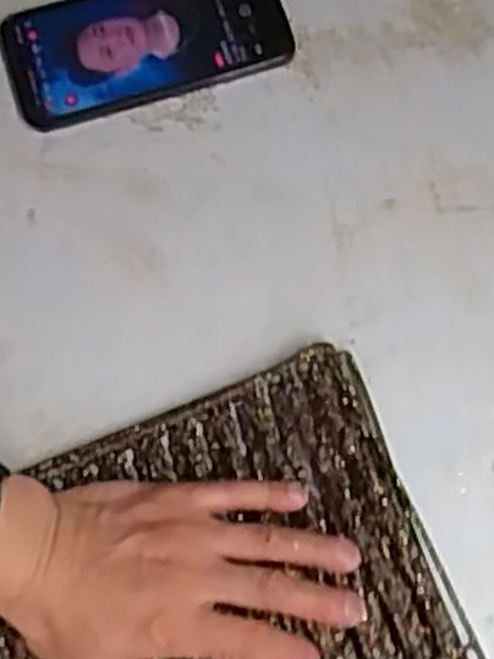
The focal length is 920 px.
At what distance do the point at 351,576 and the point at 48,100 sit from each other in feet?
1.071

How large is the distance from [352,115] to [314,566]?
26.8 cm

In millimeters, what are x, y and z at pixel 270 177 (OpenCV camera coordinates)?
(15, -91, 554)

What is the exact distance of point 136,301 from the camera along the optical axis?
54.2 centimetres

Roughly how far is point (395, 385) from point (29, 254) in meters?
0.225

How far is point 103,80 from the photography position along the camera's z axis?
55.8 cm

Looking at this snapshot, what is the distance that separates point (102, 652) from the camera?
1.440ft

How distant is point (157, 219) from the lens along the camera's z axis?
0.554 meters

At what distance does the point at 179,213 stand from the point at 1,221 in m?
0.102

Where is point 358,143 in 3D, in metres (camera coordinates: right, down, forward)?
(0.068, -0.113, 0.554)

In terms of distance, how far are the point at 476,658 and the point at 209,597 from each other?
5.48 inches

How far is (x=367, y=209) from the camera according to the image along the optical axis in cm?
54.1

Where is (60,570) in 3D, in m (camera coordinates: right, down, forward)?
(-0.086, 0.113, 0.447)

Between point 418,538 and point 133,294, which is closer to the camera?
point 418,538

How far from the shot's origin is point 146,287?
21.45 inches

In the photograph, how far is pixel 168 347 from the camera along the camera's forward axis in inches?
20.85

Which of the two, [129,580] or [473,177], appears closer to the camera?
[129,580]

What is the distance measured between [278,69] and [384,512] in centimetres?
27.2

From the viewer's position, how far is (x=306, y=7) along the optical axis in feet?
1.834

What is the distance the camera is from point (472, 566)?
489 mm
